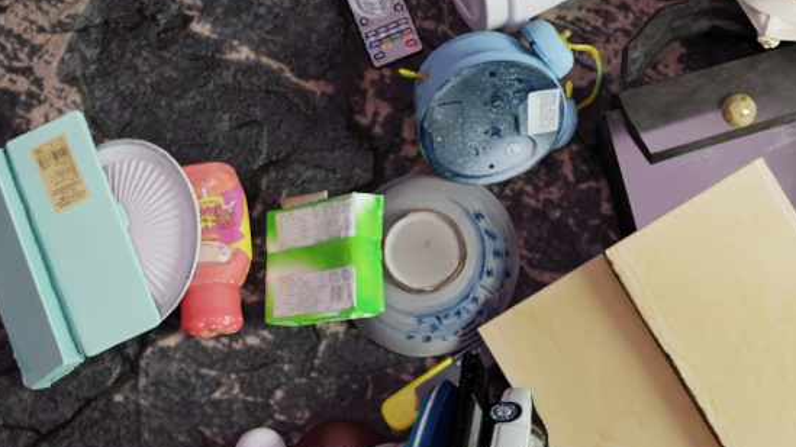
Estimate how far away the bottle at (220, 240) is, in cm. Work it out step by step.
Opposite edges: (218, 161), (215, 336)
True span: about 13.8 cm
Span in the image = sqrt((218 - 215)^2 + (336 - 161)^2) = 175 px
Focal length: about 1330 px
Distance from the camera = focal length * true span / span in the image = 1330 * 13.8 / 175 = 104.9 cm
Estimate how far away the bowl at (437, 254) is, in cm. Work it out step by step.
Opposite edges: (430, 173), (430, 357)
True span: about 14.4 cm
Span in the image = 357 - 173 = 184 px
Distance from the camera = focal length * true span / span in the image = 1330 * 14.4 / 184 = 104.1 cm
